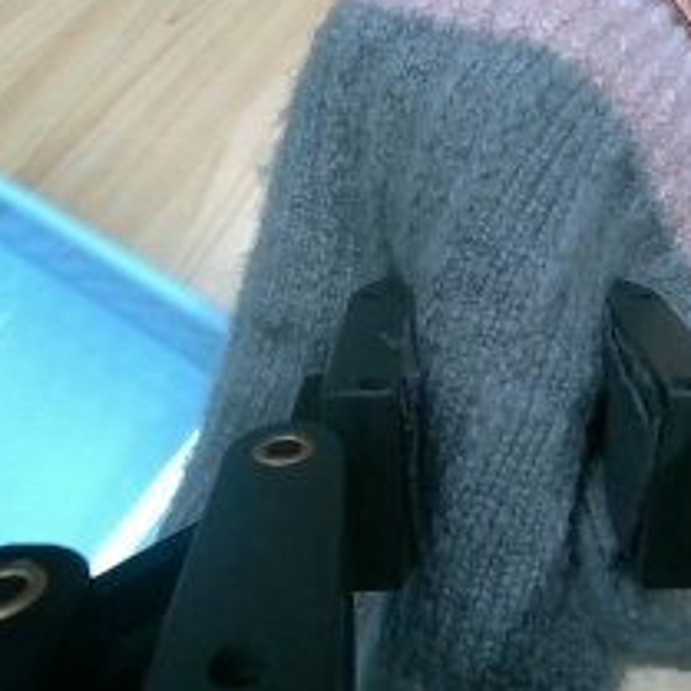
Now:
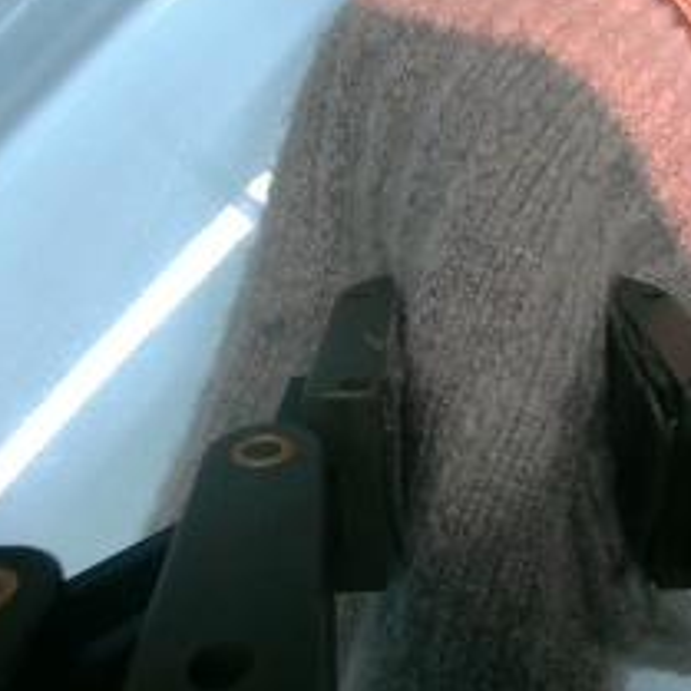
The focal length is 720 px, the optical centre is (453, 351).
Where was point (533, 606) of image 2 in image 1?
moved
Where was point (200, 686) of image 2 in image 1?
on the gripper
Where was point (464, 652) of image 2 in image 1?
moved
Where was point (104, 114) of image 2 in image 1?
out of view
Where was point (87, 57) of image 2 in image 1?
out of view
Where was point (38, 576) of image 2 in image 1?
on the gripper
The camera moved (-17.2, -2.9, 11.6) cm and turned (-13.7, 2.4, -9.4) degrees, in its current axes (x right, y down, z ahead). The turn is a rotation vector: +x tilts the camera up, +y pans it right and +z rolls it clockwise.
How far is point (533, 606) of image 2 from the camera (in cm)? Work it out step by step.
Same point in image 1: it moved, so can't triangulate
Estimated depth ~ 8.7 cm
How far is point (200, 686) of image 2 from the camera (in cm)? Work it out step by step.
Same point in image 1: it moves with the camera, so can't triangulate
Estimated depth ~ 4.9 cm
